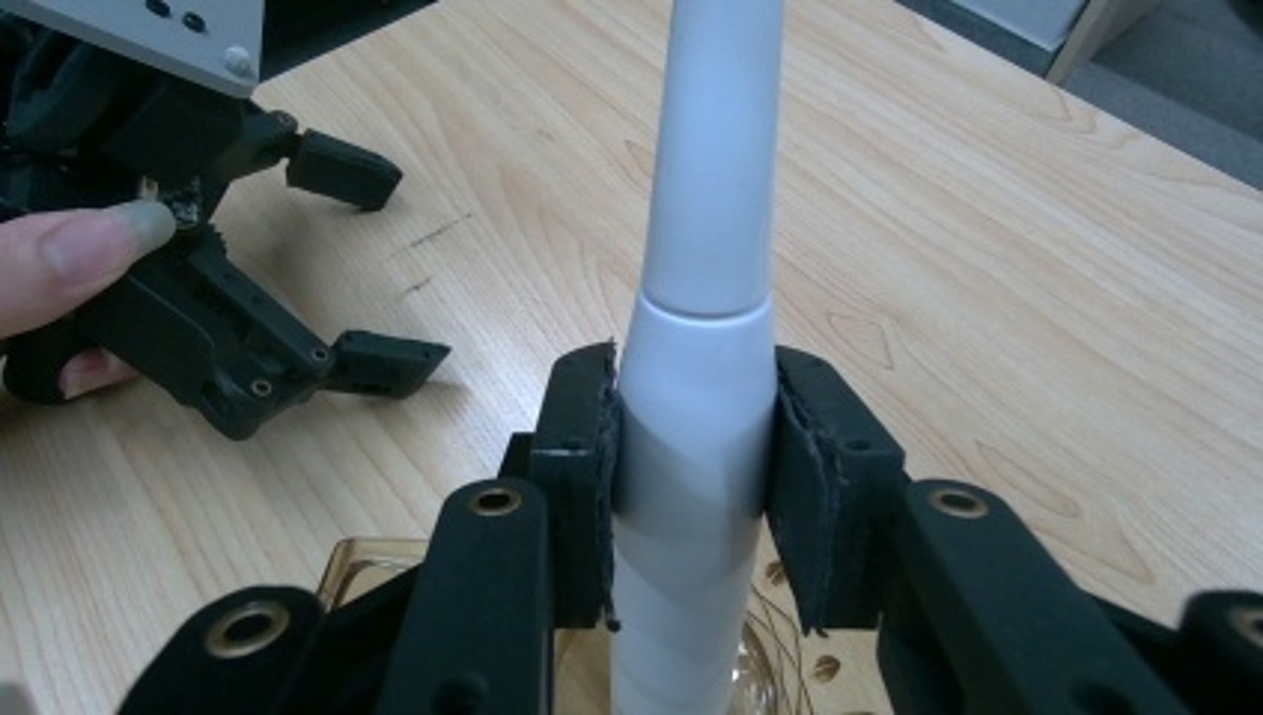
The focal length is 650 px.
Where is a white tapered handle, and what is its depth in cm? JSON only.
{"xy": [701, 329], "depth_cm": 8.1}
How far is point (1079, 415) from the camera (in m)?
0.225
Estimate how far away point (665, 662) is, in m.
0.111
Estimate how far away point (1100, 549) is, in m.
0.202
